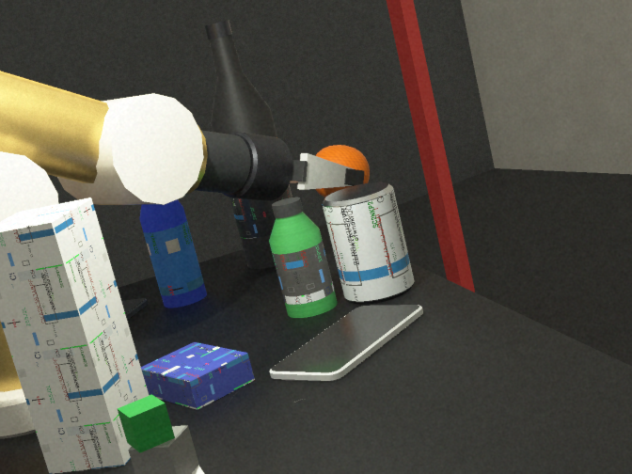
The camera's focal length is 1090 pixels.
- Is the can at pixel (369,243) less than 63 inches from the camera? Write 1 for yes and 0 for no.
- 1
- Can you tell how far the box at pixel (65,331) is from the camera (inches)?
- ~32.7 inches.
- is the camera less than 30 inches away from the surface at (339,219)
Write 1 for yes and 0 for no.
- 0
- Range to the surface at (351,180) (inches)?
- ~49.0 inches.
- Assess if the cube at pixel (146,423) is at a larger distance from the camera than the surface at (156,247). Write 1 for yes and 0 for no.
- 0
- Which lies at the greater depth: the surface at (213,281) or the surface at (114,411)?
- The surface at (213,281).
- How much distance separates the camera from the surface at (333,268) (inches)?
- ~50.0 inches.
